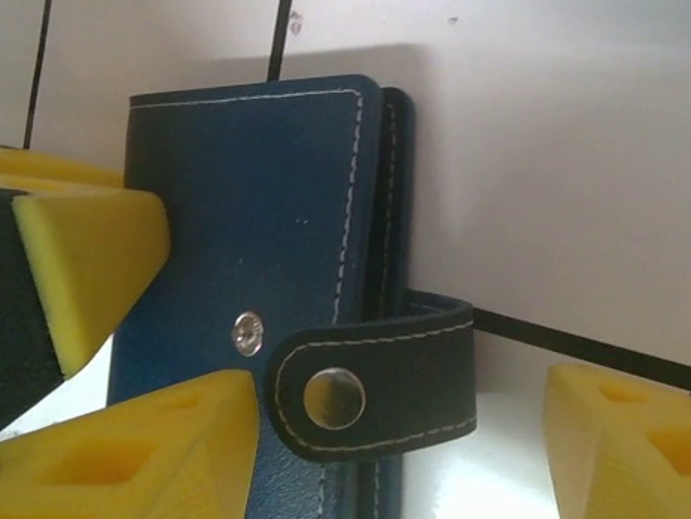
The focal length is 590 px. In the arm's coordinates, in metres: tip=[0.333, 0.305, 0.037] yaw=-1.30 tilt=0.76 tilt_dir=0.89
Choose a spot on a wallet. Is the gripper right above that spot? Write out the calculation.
Wallet: at (283, 181)
Spot straight below the gripper: (405, 396)
Offset right in the image: about -0.028 m
Offset up in the image: about 0.038 m
Image right, in the arm's axes = (cos(yaw), sin(yaw)) = (cos(-1.30), sin(-1.30)) = (0.267, -0.964)
Image up, in the arm's axes = (-sin(yaw), cos(yaw)) = (0.964, 0.267)
Move = offset right * image right + offset up * image up = -0.028 * (0.267, -0.964) + 0.038 * (0.964, 0.267) = (0.029, 0.037) m
New position = tip + move = (0.333, 0.305) + (0.029, 0.037) = (0.362, 0.342) m
Distance to move = sqrt(0.029^2 + 0.037^2) = 0.047 m
Lined up (within 0.02 m)? 0.047 >= 0.02, so no
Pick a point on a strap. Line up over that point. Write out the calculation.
Strap: at (408, 364)
Spot straight below the gripper: (405, 396)
Offset right in the image: about 0.000 m
Offset up in the image: about 0.005 m
Image right, in the arm's axes = (cos(yaw), sin(yaw)) = (cos(-1.30), sin(-1.30)) = (0.267, -0.964)
Image up, in the arm's axes = (-sin(yaw), cos(yaw)) = (0.964, 0.267)
Move = offset right * image right + offset up * image up = 0.000 * (0.267, -0.964) + 0.005 * (0.964, 0.267) = (0.005, 0.001) m
New position = tip + move = (0.333, 0.305) + (0.005, 0.001) = (0.338, 0.306) m
Distance to move = sqrt(0.005^2 + 0.001^2) = 0.005 m
Lined up already (within 0.02 m)? 0.005 < 0.02, so yes
